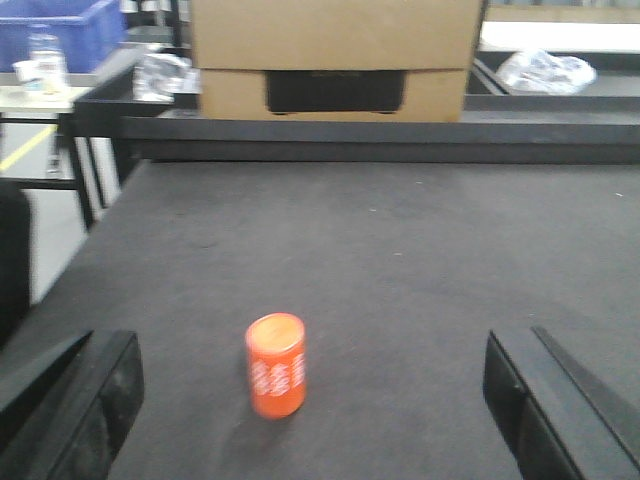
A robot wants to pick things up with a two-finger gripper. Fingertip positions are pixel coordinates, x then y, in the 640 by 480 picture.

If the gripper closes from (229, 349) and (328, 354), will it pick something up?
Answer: Yes

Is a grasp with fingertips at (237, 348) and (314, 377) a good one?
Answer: Yes

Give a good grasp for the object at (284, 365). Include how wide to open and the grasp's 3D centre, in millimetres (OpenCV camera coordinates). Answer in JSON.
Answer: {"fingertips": [[239, 361], [314, 357]], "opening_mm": 66, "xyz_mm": [-28, 121, 431]}

